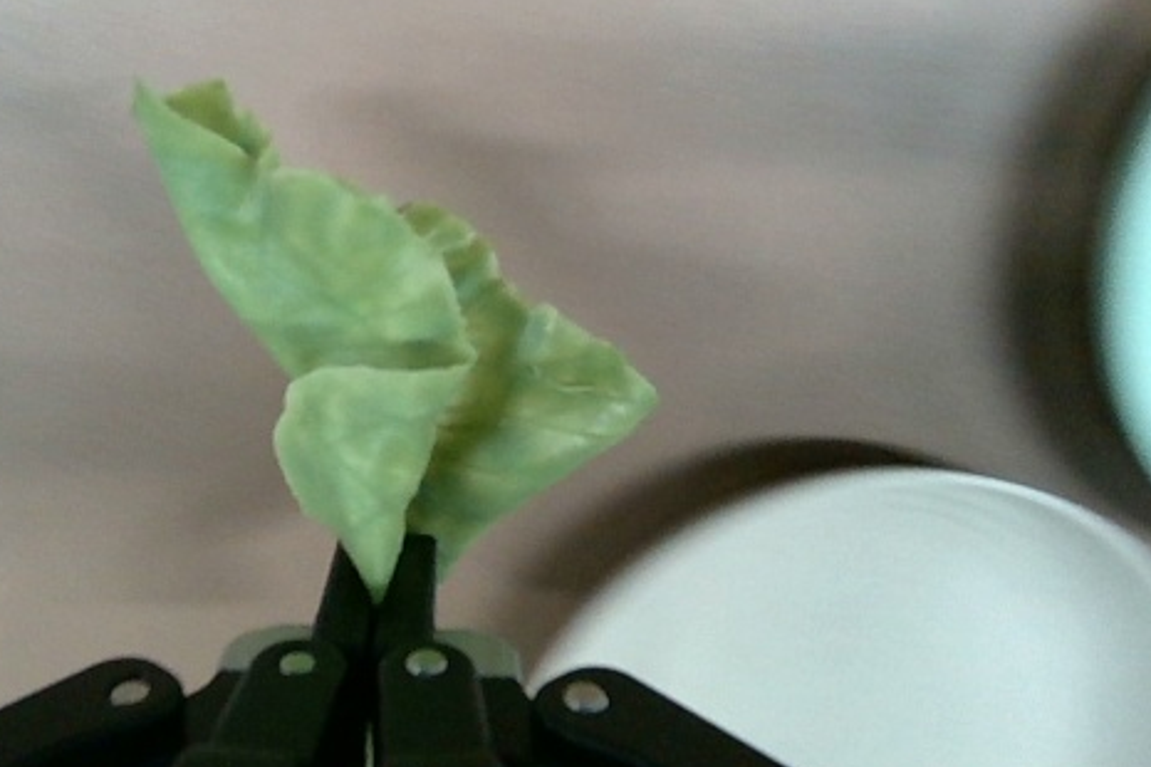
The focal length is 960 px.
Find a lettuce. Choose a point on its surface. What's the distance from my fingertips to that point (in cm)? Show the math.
Where the fingertips would meet: at (385, 620), depth ≈ 16.4 cm
Lettuce: at (446, 397), depth ≈ 14.5 cm
Ahead = object depth - fingertip depth = 14.5 - 16.4 = -1.9 cm
Right of the fingertips ≈ 1.0 cm
Down from the fingertips ≈ -4.1 cm
Total distance = √(ahead² + right² + down²) = √((-1.9)² + 1.0² + (-4.1)²) = 4.6 cm
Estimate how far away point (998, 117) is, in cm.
24.2
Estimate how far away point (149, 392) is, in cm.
25.0
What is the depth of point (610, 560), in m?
0.266
